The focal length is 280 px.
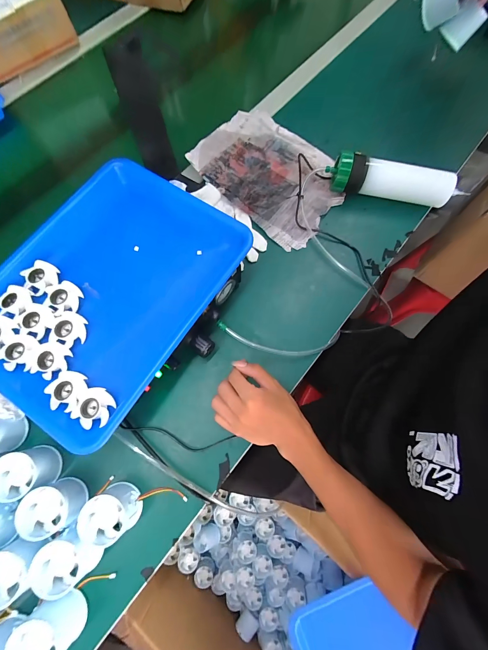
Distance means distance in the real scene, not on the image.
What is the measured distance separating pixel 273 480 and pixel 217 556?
519mm

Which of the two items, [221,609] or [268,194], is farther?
[221,609]

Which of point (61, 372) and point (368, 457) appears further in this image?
point (368, 457)

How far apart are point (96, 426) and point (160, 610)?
0.63 meters

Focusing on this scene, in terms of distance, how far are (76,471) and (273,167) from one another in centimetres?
57.8

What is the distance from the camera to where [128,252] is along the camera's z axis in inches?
15.24

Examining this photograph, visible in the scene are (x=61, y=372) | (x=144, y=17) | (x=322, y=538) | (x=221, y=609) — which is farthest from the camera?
(x=221, y=609)

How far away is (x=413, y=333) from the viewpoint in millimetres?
848

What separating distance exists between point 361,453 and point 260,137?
0.60 m

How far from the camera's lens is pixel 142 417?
0.38m

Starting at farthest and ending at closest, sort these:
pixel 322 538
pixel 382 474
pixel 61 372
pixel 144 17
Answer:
pixel 144 17 > pixel 322 538 > pixel 382 474 > pixel 61 372

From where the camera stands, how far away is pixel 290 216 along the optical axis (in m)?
0.48

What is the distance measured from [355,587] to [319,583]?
0.30m

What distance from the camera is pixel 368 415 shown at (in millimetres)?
472

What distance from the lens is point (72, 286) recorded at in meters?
0.36

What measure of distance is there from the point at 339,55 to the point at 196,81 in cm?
61.7

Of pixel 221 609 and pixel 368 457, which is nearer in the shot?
pixel 368 457

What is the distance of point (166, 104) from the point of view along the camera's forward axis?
954mm

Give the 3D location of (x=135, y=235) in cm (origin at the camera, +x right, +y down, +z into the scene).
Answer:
(-15.1, -12.5, 38.7)

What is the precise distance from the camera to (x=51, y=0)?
541 millimetres

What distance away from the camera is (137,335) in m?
0.36

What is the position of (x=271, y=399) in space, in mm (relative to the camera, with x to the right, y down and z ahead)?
(34, 92, 341)

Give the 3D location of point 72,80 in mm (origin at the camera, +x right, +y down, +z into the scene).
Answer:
(-409, -584, 663)
